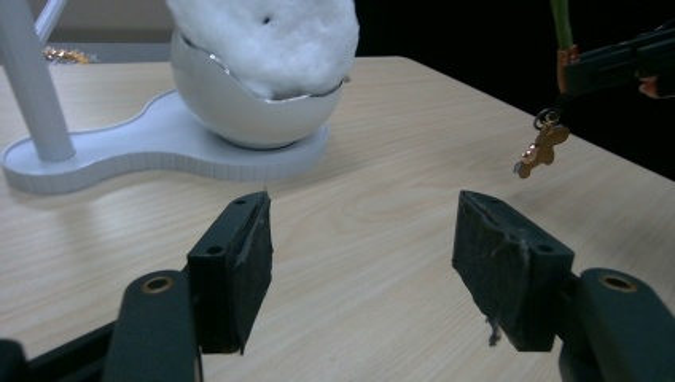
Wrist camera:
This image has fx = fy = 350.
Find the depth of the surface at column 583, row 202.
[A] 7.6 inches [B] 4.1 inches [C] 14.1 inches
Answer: C
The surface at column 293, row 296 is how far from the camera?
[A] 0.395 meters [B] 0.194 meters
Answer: B
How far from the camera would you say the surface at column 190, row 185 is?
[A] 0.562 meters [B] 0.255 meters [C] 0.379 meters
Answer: B
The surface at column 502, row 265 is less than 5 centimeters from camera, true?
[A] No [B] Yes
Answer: A
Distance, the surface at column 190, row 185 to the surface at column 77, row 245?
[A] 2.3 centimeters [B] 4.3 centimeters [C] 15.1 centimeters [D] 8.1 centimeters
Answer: D
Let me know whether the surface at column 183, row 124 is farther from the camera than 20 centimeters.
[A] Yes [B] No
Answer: A
